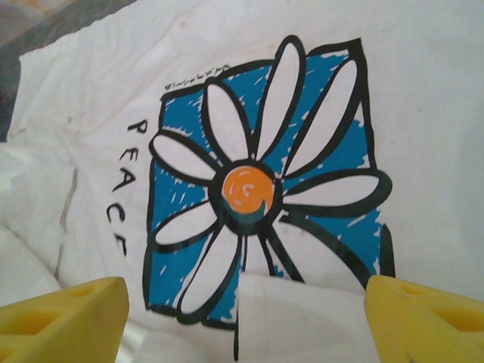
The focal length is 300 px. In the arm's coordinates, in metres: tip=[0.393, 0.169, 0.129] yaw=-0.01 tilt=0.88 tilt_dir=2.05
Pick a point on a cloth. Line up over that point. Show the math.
Cloth: at (262, 169)
Spot straight below the gripper: (333, 279)
Error right in the image ≈ -0.047 m
Error up in the image ≈ 0.081 m
Image right, in the arm's axes = (cos(yaw), sin(yaw)) = (cos(-0.01), sin(-0.01)) = (1.000, -0.010)
Image up, in the arm's axes = (-sin(yaw), cos(yaw)) = (0.010, 1.000)
Move = error right × image right + error up × image up = -0.047 × (1.000, -0.010) + 0.081 × (0.010, 1.000) = (-0.046, 0.081) m
Goal = tip + move = (0.393, 0.169) + (-0.046, 0.081) = (0.347, 0.250) m
Length of the move = √((-0.046)² + 0.081²) = 0.093 m
Lined up to begin with (within 0.02 m)? 0.093 ≥ 0.02, so no
